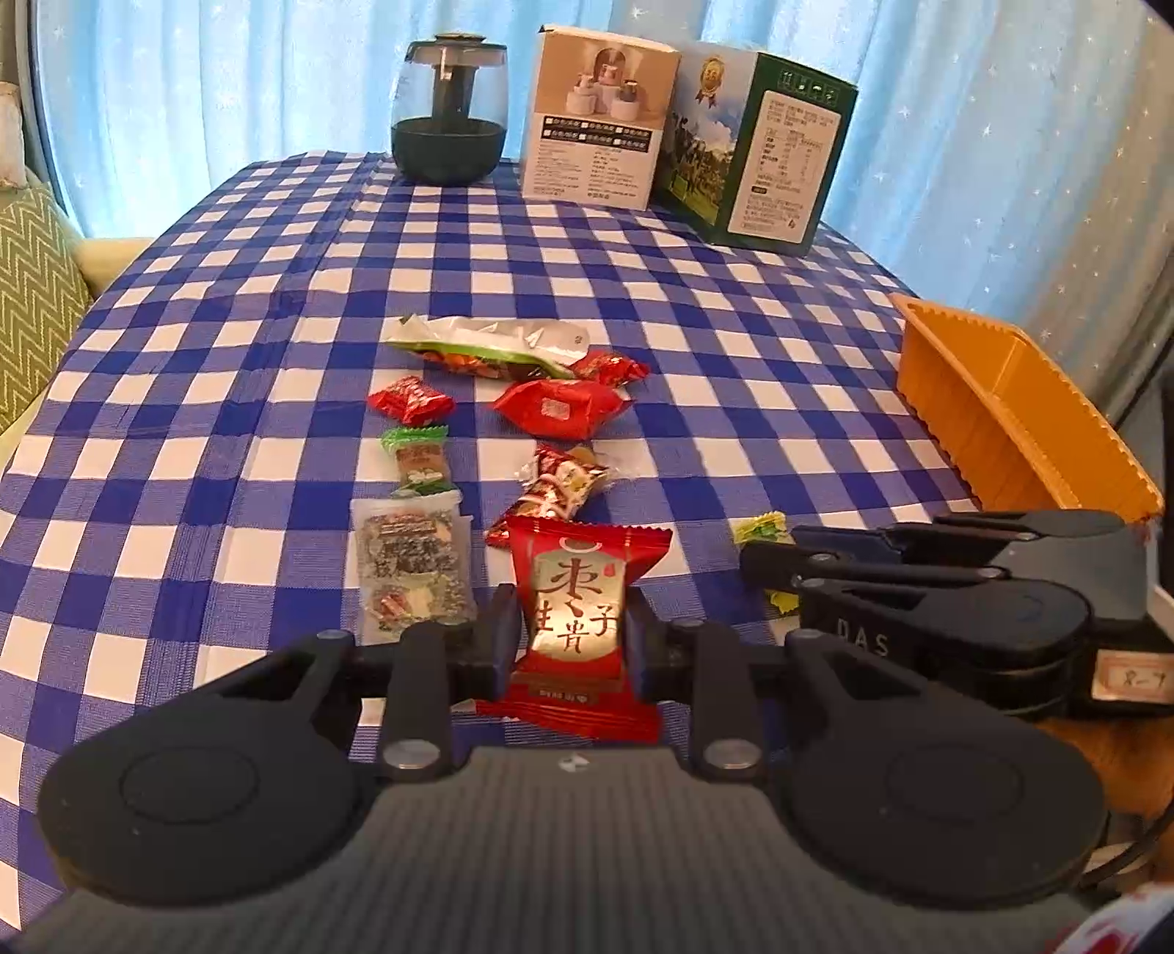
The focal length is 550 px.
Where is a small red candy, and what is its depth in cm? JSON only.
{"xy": [412, 401], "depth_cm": 24.7}
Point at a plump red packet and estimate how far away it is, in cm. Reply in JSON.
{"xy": [562, 408], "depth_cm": 25.3}
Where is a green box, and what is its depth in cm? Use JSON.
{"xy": [764, 147], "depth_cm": 42.5}
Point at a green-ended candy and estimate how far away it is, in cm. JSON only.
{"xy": [420, 459], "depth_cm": 22.8}
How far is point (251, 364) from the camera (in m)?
0.271
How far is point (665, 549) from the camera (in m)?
0.150
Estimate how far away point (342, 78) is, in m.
0.660
